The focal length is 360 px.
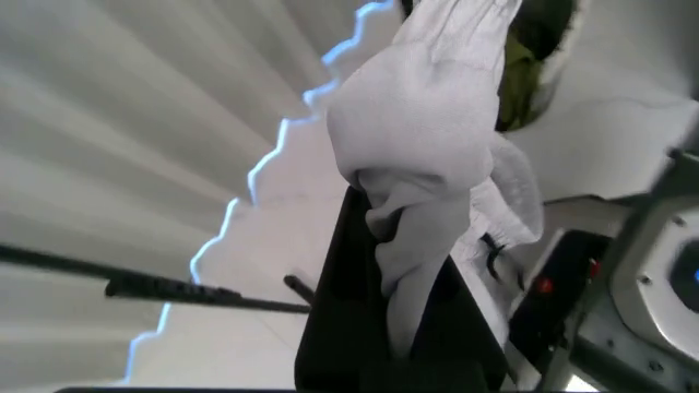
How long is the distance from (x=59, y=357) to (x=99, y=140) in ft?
2.454

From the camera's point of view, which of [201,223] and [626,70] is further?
[201,223]

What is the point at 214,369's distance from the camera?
1.215 m

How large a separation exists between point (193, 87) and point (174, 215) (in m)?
0.445

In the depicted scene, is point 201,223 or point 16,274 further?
point 201,223

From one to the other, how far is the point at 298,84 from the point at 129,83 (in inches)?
23.08

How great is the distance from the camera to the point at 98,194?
1.010 meters

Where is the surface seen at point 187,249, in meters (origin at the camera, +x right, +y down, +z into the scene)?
(-0.609, 0.199, 1.351)

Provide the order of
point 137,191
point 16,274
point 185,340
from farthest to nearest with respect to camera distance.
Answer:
point 185,340 > point 137,191 > point 16,274

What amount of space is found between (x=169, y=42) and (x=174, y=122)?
0.783 ft

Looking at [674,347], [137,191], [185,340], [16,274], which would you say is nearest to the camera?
[674,347]

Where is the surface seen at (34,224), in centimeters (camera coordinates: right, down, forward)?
(-83.0, 7.2, 93.3)

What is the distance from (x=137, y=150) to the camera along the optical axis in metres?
1.027

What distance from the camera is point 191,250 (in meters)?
1.366

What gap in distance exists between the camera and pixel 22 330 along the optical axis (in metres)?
1.006

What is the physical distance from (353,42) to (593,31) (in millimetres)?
856

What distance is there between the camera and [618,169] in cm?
96.2

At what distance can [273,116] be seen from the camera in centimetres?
137.6

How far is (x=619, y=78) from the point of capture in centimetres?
103.8

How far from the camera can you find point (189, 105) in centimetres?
108.9

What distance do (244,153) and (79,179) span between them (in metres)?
0.532

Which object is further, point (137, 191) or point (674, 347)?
point (137, 191)

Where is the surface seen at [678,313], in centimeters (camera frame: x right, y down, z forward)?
(26.9, 9.5, 28.6)
